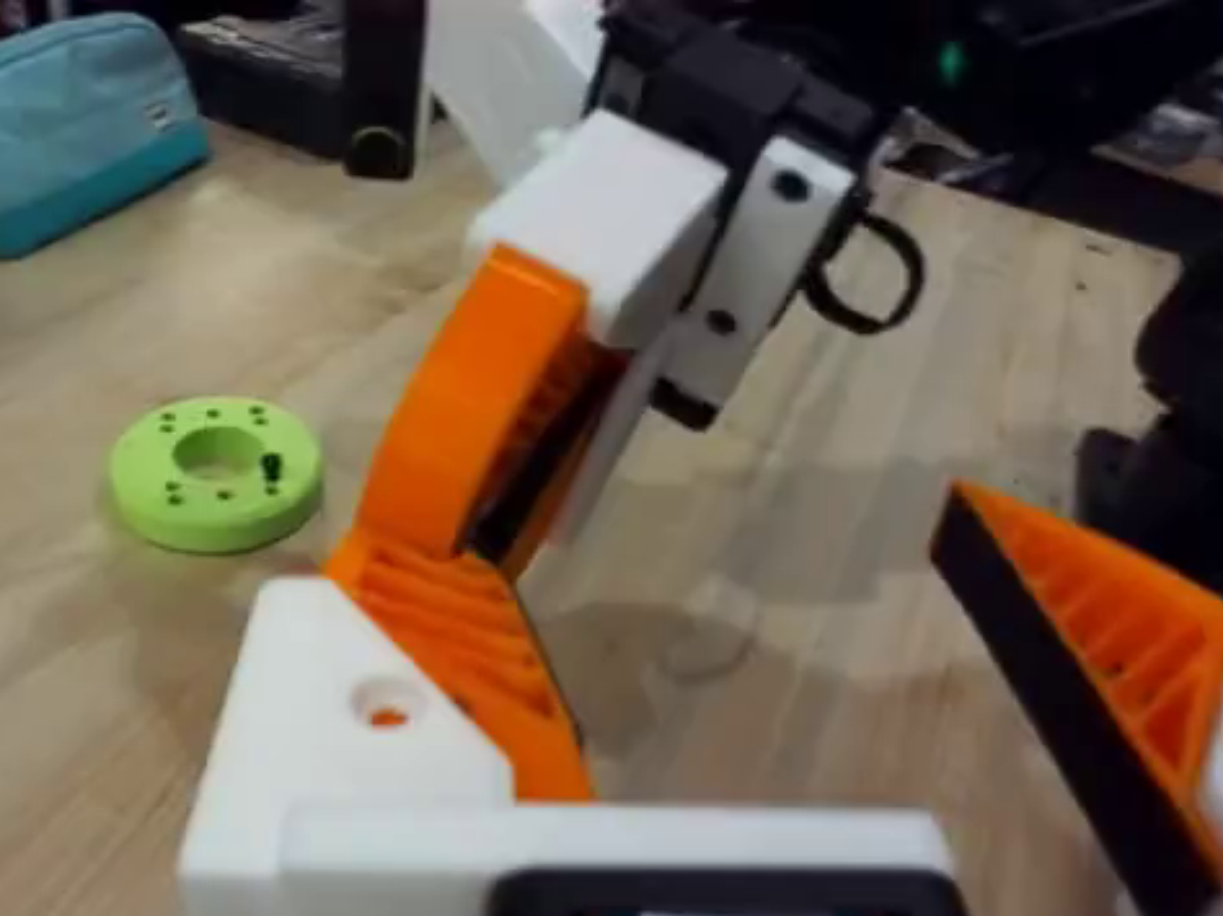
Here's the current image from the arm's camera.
To grasp the lime-green disc, the gripper must open about 8.4 cm.
